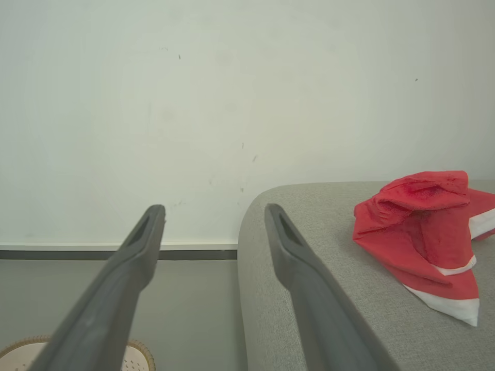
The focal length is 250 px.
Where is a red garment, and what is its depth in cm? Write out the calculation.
Pixel: (421, 219)
Edges: (406, 287), (455, 171)
Apparent span = sqrt((455 - 406)**2 + (287 - 171)**2) = 126 px
Physical span ~ 13.7 cm
Distance from the camera = focal length * physical span / apparent span = 250 * 13.7 / 126 = 27.2 cm
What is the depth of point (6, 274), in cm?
79.2
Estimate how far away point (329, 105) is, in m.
0.600
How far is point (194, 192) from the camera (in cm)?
71.8
